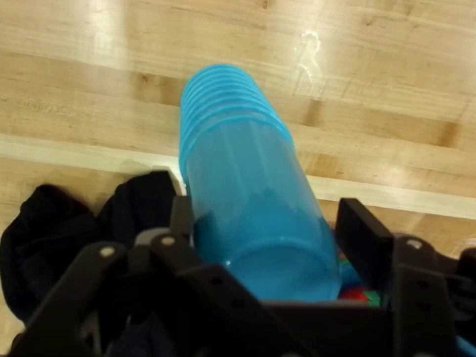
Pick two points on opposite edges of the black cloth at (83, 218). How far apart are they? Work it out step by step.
True span ~ 16.6 cm
Endpoints: (0, 276), (154, 171)
Apparent span = sqrt((154 - 0)**2 + (276 - 171)**2) = 186 px
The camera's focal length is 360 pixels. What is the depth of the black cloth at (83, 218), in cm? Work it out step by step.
Distance = focal length * true span / apparent span = 360 * 16.6 / 186 = 32.1 cm
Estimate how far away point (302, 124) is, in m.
0.352
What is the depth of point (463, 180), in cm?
38.5
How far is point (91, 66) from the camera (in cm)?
32.1
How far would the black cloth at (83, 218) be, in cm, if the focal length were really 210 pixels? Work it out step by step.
Distance = focal length * true span / apparent span = 210 * 16.6 / 186 = 18.7 cm
